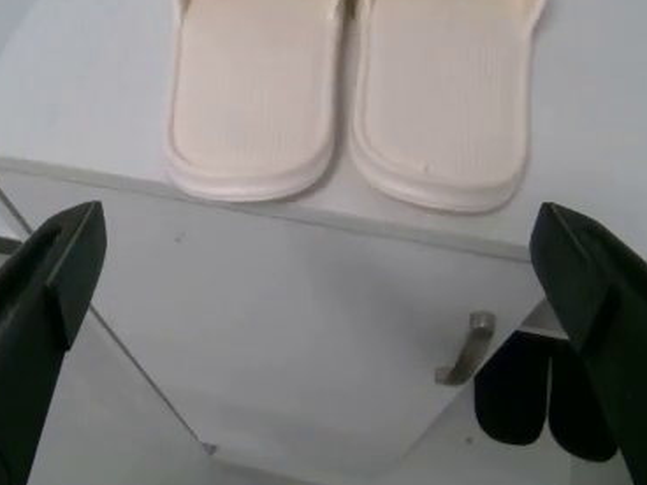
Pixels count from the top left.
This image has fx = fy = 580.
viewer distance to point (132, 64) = 10.6 inches
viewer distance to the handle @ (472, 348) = 11.6 inches
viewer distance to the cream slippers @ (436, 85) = 10.3 inches
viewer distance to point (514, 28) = 11.1 inches
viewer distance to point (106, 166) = 9.3 inches
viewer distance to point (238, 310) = 13.1 inches
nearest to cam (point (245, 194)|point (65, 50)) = Point (245, 194)
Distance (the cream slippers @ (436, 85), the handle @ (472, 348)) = 5.1 inches
